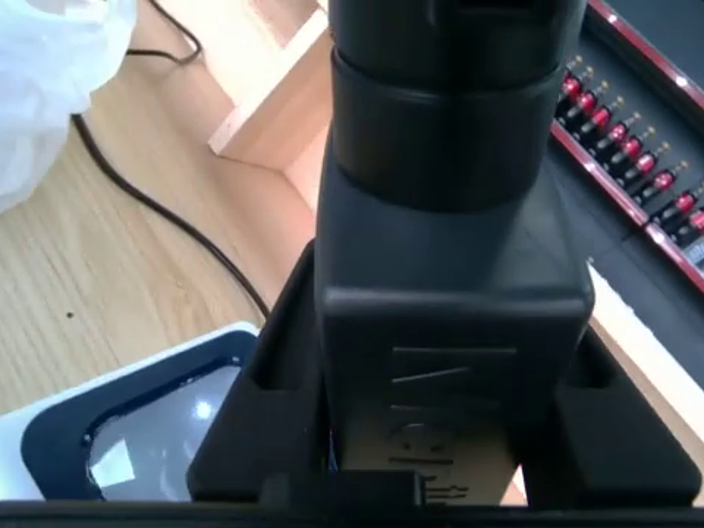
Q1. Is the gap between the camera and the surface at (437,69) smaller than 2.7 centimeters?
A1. No

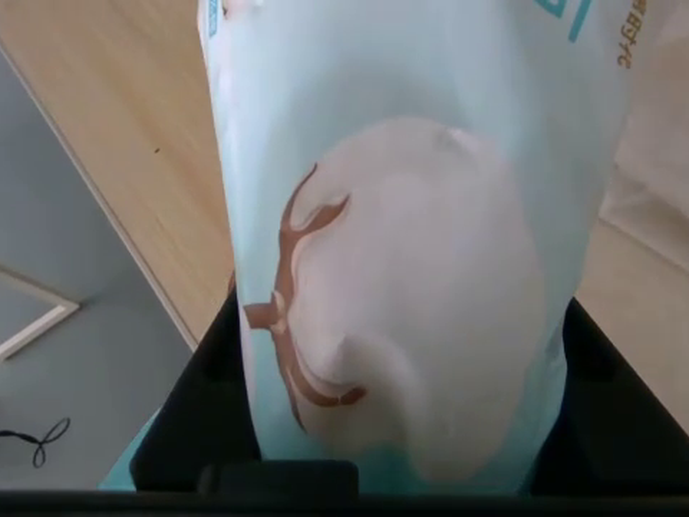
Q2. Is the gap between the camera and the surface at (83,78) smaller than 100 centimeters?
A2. Yes

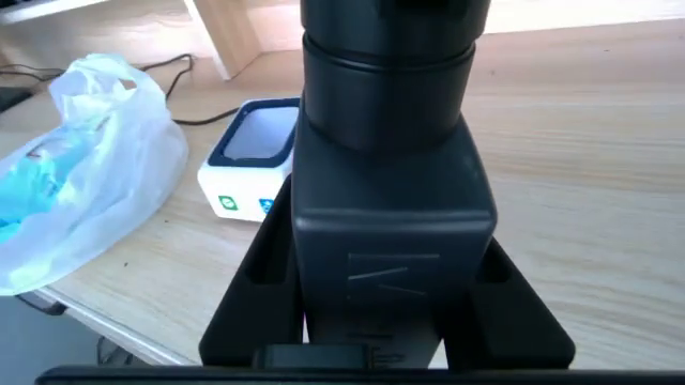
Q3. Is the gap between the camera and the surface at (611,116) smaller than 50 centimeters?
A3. Yes

